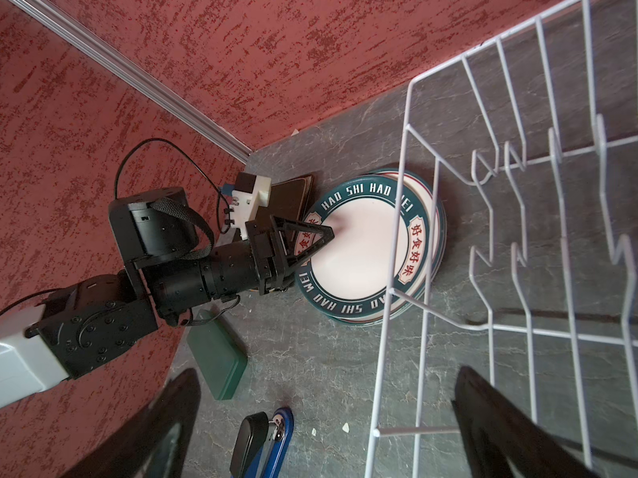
<question>Estimate depth: the spot at [47, 414]. Tell me briefly.</question>
<answer>Close to 0.529 m.</answer>
<question>I want to know how far the spot at [261, 347] is from the camera. Tell me briefly.</question>
<answer>0.447 m, roughly.</answer>
<question>How far away from the viewer does the spot at [160, 253] sit? Tell me briefly.</question>
<answer>Looks like 0.267 m.</answer>
